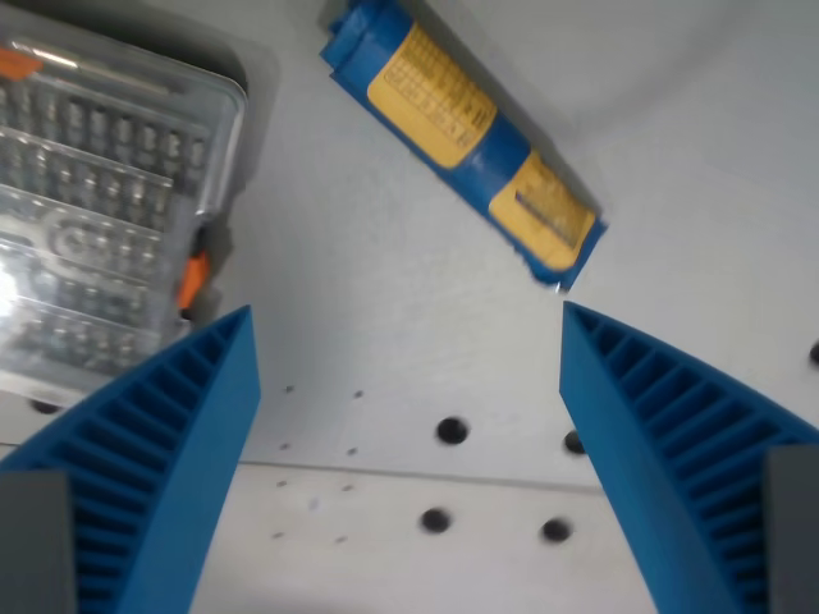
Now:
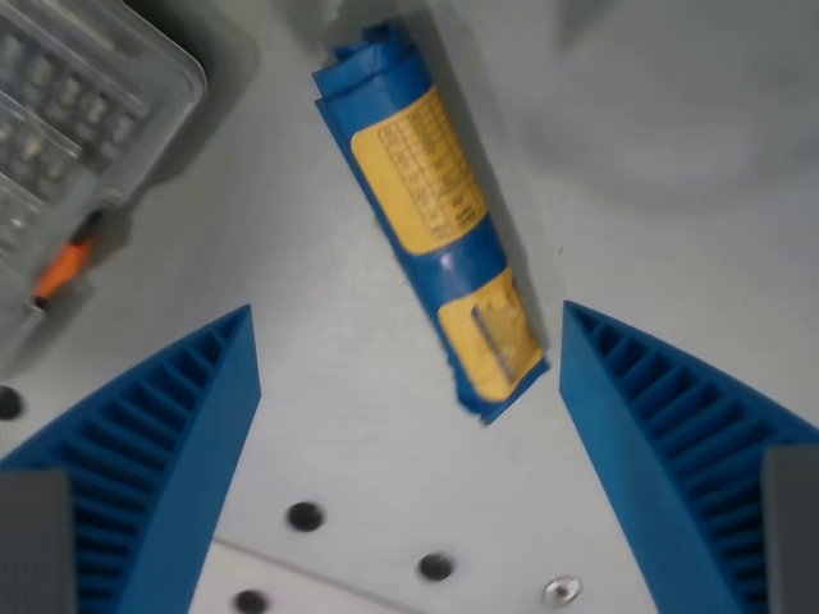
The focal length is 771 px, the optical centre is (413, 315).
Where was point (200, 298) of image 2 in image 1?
[301, 272]
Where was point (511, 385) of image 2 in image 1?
[574, 249]
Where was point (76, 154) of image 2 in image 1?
[170, 184]
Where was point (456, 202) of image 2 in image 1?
[467, 110]
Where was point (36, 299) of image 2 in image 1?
[181, 312]
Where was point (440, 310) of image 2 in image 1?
[490, 207]
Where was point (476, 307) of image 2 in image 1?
[518, 192]
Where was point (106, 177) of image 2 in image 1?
[198, 196]
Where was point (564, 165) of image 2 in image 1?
[552, 48]
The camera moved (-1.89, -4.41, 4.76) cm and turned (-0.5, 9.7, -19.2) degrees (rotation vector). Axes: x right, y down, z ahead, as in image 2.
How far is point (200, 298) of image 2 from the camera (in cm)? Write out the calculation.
Same point in image 1: (301, 272)
Lens distortion: small
Without the rotation = (301, 272) rotated by (0.5, -9.7, 19.2) degrees = (188, 206)
Shift in y = 206 − 298 = -92 px
Pixels from centre = 206 − 315 = -109 px
Depth = (focal length × move down − pixels from centre × move ahead) / shift = (771 × (-4.41) − (-109) × 4.76) / (-92) = (-3400.11 − (-518.84)) / (-92) = -2881.27 / (-92) = 31.3 cm
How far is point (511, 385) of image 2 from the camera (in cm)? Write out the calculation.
Same point in image 1: (574, 249)
Lens distortion: small
Without the rotation = (574, 249) rotated by (0.5, -9.7, 19.2) degrees = (457, 278)
Shift in y = 278 − 385 = -107 px
Pixels from centre = 278 − 315 = -37 px
Depth = (focal length × move down − pixels from centre × move ahead) / shift = (771 × (-4.41) − (-37) × 4.76) / (-107) = (-3400.11 − (-176.12)) / (-107) = -3223.99 / (-107) = 30.1 cm
